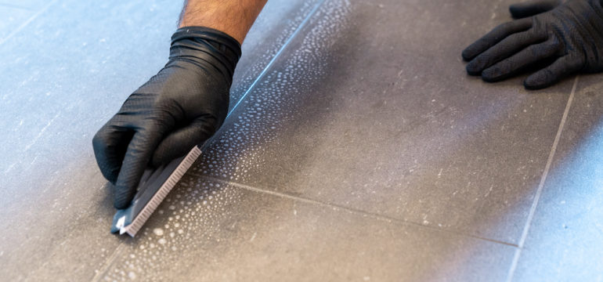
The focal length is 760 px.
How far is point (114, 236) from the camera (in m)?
0.671
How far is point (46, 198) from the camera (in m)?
0.706
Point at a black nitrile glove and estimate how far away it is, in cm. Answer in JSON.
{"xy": [169, 110], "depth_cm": 68.2}
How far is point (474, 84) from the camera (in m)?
0.803
